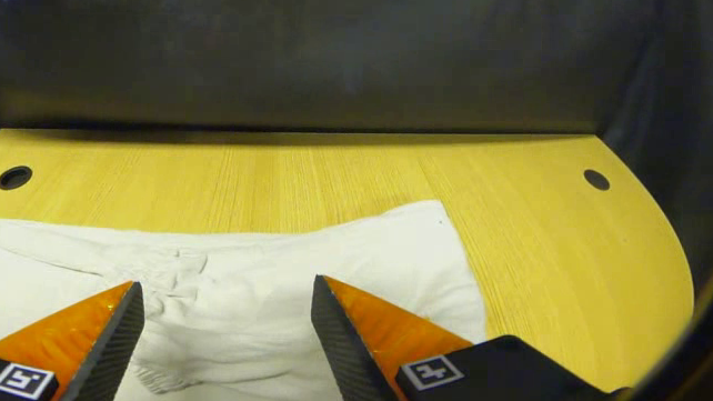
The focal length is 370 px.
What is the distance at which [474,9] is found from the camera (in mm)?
342

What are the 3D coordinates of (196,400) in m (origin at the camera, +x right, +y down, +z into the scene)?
(-0.084, 0.154, 0.184)

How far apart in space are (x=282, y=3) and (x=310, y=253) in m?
0.263

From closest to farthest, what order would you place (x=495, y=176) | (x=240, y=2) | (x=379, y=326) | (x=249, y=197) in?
(x=379, y=326), (x=240, y=2), (x=249, y=197), (x=495, y=176)

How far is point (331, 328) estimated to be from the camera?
0.458 feet

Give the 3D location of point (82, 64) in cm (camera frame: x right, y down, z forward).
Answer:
(-29.2, -16.5, 27.8)

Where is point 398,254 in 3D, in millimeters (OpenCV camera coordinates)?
(37, 52, 302)

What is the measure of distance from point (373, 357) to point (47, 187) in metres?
0.394

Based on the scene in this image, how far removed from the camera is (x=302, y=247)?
29.6 cm

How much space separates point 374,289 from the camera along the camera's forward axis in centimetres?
27.7

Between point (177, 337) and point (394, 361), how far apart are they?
17.4 cm

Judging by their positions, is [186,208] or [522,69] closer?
[186,208]

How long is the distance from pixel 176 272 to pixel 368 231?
164 mm

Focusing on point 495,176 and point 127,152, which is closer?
point 127,152

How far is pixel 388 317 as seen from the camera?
5.34 inches

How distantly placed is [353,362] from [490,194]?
39.4cm

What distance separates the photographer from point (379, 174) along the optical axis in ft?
1.467

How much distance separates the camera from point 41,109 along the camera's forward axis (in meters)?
0.304

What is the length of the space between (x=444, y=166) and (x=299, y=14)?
0.975ft

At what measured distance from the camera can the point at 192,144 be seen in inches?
16.22

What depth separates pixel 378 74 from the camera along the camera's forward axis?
40.3cm

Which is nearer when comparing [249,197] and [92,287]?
[92,287]

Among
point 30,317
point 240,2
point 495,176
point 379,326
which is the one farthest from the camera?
point 495,176
